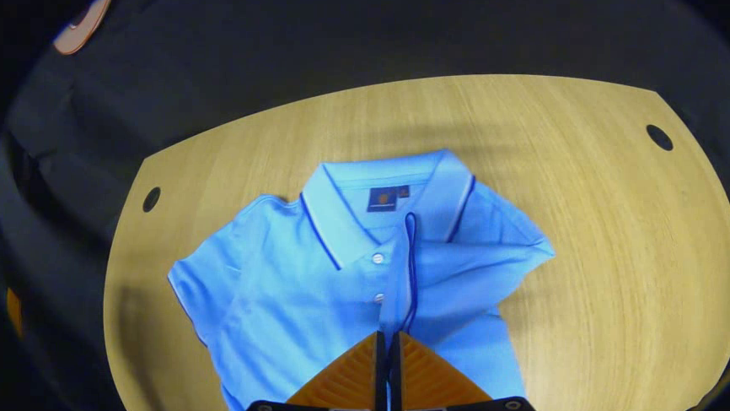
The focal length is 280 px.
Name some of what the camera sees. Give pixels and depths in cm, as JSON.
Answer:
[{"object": "shirt", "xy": [347, 281], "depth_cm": 23.2}]

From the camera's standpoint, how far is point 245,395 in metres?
0.181

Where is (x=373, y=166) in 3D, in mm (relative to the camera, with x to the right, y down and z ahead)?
(8, -47, 287)

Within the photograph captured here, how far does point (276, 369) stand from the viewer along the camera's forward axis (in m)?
0.194

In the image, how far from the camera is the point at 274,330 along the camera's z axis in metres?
0.217

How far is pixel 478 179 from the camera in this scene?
25.3cm

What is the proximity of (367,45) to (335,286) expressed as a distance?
320 millimetres

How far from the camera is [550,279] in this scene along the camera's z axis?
183 mm

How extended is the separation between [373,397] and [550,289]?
18.4 cm

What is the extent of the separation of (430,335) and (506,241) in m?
0.109

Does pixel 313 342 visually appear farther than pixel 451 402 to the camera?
Yes

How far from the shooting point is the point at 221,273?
264 mm

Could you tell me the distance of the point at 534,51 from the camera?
0.267 meters

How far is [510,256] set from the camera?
0.641ft

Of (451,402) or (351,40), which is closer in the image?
(451,402)

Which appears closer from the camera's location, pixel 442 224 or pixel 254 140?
pixel 442 224

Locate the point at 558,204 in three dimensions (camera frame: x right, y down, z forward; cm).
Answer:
(18.7, -0.4, 21.4)

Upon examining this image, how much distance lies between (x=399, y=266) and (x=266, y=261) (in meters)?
0.136
